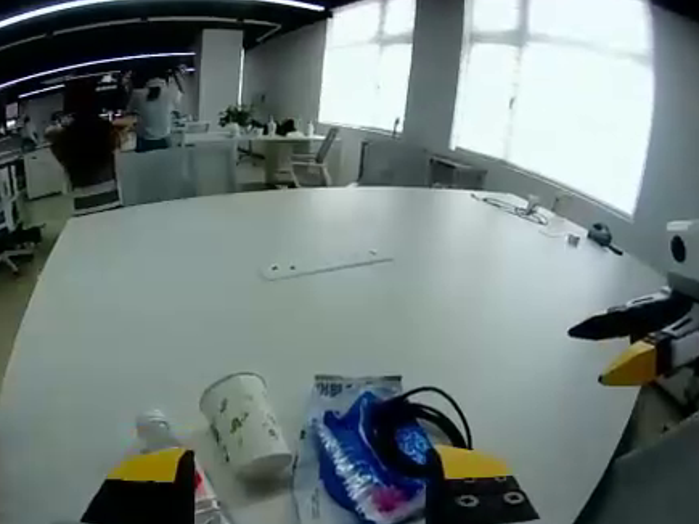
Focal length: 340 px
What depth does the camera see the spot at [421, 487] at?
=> 0.2 meters.
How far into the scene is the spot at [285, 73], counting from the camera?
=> 5.0 meters.
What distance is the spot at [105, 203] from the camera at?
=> 1.9 meters.
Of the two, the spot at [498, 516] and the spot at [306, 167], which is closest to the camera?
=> The spot at [498, 516].
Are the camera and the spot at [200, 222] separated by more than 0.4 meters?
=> Yes.
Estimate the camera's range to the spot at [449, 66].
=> 2.7 meters.
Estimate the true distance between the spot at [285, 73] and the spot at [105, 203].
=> 4.2 meters.
